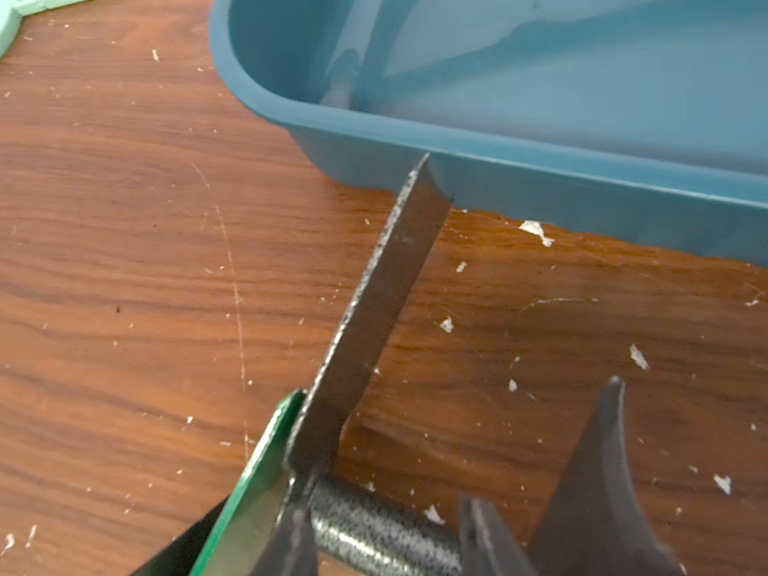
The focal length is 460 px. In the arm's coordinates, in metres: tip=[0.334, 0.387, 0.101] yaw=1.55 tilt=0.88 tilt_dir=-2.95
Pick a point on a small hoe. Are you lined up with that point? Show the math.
Small hoe: pixel (378, 540)
Spot straight below the gripper: (437, 515)
Gap right in the image ≈ -0.018 m
Gap up in the image ≈ -0.006 m
Image right, in the arm's axes = (cos(yaw), sin(yaw)) = (cos(1.55), sin(1.55)) = (0.021, 1.000)
Image up, in the arm's axes = (-sin(yaw), cos(yaw)) = (-1.000, 0.021)
Move = gap right × image right + gap up × image up = -0.018 × (0.021, 1.000) + (-0.006) × (-1.000, 0.021) = (0.006, -0.018) m
Goal = tip + move = (0.334, 0.387) + (0.006, -0.018) = (0.340, 0.369) m
Distance to move = √(0.006² + (-0.018)²) = 0.019 m
Lined up (within 0.02 m)? 0.019 < 0.02, so yes
